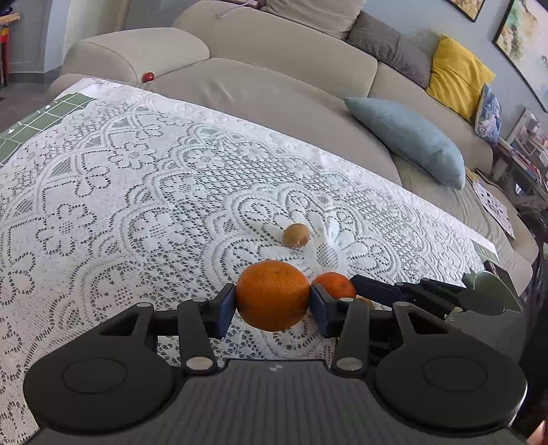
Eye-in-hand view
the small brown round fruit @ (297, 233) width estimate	3 centimetres
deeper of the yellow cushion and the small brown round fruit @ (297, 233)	the yellow cushion
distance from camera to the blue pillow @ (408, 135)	64 centimetres
